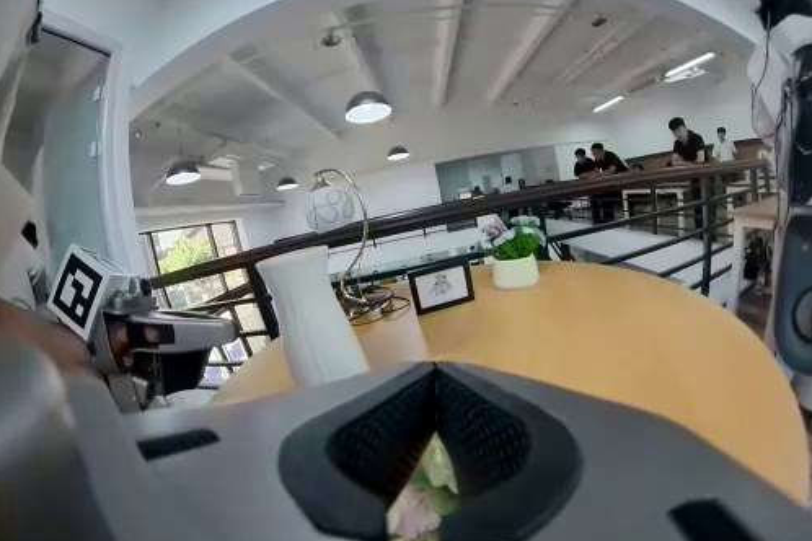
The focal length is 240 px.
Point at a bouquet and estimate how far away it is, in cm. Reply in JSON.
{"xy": [512, 241], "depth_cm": 59.7}
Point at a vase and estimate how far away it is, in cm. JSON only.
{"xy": [322, 346], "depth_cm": 23.6}
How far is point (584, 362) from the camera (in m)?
0.30
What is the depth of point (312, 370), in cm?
23.0
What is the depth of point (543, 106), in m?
5.48
